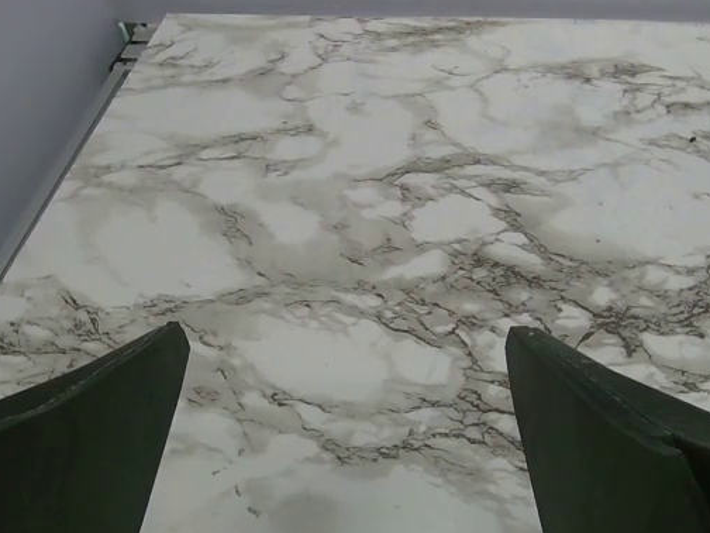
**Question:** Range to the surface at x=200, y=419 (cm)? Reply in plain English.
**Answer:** The image puts the surface at x=200, y=419 at a depth of 26.8 cm.

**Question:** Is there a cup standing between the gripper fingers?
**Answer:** No, there isn't

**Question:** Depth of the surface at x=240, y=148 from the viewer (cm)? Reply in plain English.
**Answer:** The distance between the camera and the surface at x=240, y=148 comes out to 39.4 cm.

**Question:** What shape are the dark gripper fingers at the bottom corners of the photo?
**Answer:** They are broad wedges that taper to blunt, rounded tips.

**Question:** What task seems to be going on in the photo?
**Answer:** No clear task, gripper over empty surface

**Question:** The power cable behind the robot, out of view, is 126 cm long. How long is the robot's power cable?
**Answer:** The power cable is 126 cm long.

